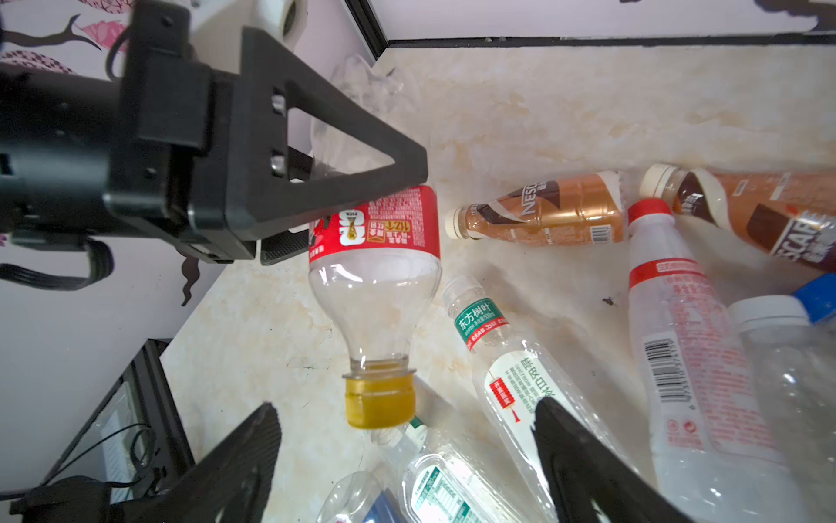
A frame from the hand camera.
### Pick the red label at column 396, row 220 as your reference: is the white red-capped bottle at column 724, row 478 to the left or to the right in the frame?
right

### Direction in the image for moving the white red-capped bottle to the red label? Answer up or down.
up

